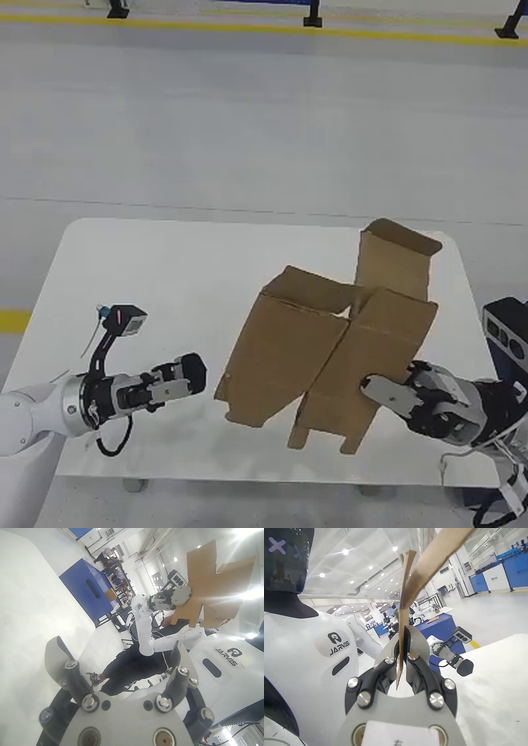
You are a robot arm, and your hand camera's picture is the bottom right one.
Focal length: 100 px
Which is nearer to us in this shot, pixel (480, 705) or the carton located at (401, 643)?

The carton located at (401, 643) is closer to the camera.

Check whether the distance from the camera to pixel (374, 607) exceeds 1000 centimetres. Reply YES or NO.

NO

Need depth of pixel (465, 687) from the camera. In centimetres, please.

Pixel (465, 687) sits about 48.2 centimetres away.

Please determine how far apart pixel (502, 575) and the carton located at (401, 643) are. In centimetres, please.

It's about 525.0 centimetres.

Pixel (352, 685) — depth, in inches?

Estimated at 2.6 inches.

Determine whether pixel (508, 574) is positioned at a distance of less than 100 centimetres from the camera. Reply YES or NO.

NO

